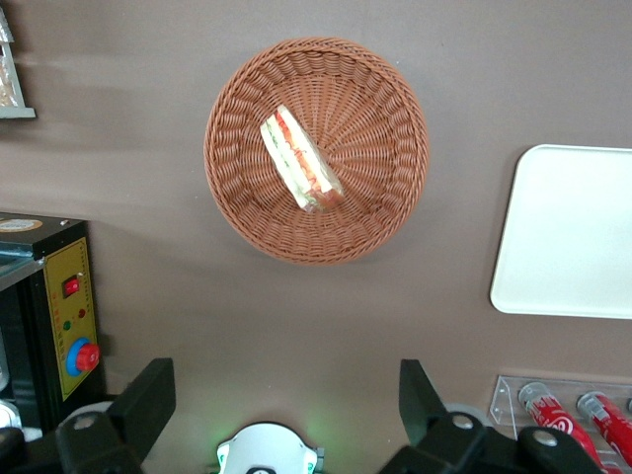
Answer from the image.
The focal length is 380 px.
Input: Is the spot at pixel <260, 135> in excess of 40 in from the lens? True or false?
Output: False
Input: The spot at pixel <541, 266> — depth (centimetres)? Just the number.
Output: 59.9
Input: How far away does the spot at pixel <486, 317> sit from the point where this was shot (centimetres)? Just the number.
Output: 63.3
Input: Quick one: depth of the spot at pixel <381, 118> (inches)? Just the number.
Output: 20.6
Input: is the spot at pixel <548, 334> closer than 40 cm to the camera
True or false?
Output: False
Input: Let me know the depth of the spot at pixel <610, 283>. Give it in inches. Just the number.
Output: 23.8
